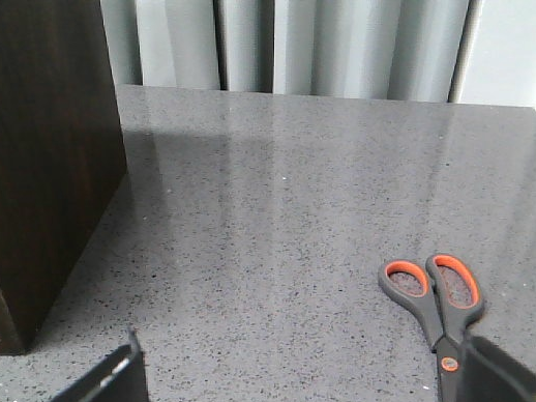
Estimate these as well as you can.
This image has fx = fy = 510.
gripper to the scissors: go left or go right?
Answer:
Right.
